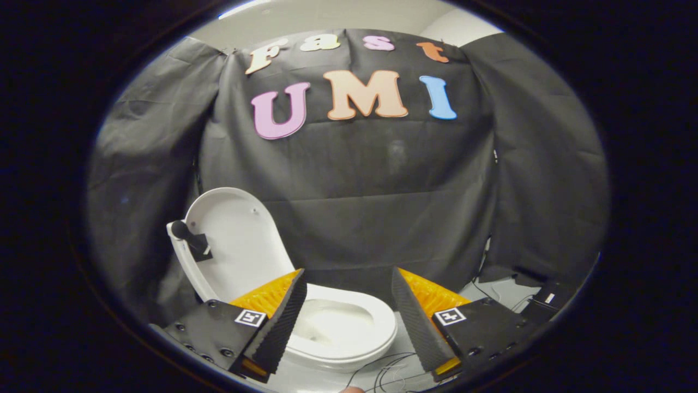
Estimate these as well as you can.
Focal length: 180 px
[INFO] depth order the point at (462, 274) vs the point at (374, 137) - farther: the point at (462, 274)
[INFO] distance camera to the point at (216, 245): 36.6 centimetres
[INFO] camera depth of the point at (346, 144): 68.8 centimetres
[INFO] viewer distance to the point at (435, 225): 75.9 centimetres
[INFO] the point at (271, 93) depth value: 62.2 centimetres
